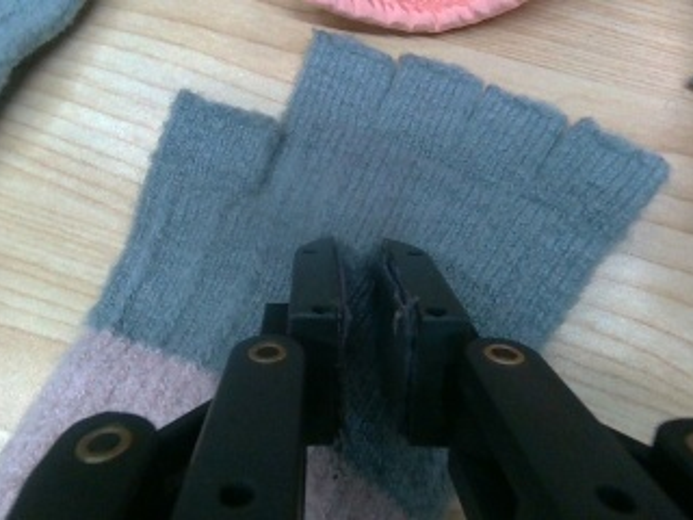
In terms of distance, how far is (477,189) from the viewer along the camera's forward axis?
103mm

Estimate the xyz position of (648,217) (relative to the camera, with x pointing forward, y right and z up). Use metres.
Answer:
(0.127, 0.078, 0.011)

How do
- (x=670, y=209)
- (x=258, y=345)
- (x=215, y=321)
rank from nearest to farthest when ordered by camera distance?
(x=258, y=345)
(x=215, y=321)
(x=670, y=209)

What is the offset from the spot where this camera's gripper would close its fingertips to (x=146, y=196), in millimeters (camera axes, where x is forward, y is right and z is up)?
(11, -55, 24)

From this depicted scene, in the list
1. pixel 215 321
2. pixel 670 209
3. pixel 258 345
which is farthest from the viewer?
pixel 670 209

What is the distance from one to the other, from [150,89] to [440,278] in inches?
4.11

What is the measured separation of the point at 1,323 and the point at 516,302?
12.4cm

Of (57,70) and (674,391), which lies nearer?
(674,391)

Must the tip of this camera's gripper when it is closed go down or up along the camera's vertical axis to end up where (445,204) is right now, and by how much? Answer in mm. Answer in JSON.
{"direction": "up", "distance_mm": 18}

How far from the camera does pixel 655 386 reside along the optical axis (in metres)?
0.115

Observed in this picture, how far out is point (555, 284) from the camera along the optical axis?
0.100 m

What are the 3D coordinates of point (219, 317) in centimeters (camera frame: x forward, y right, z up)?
(9.5, -2.6, -1.2)

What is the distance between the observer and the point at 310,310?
75 mm

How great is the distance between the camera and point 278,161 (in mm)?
110

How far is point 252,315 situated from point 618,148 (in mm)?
87

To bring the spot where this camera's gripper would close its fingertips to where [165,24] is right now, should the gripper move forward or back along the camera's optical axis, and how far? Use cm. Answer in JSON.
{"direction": "forward", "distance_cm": 2.9}

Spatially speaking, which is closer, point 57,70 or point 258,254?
point 258,254

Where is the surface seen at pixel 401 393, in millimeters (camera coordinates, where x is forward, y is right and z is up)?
(77, 9, -22)

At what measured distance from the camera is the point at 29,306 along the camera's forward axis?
0.115 m

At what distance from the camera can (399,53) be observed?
141 millimetres

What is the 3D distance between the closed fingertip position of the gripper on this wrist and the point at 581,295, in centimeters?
5.6

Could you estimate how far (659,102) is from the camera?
0.138m

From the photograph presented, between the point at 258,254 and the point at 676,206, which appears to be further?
the point at 676,206

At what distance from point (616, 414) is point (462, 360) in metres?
0.064

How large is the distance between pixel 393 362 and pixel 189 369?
4.1 centimetres

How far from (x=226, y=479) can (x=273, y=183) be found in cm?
7.3

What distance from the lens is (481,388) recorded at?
6.4 cm
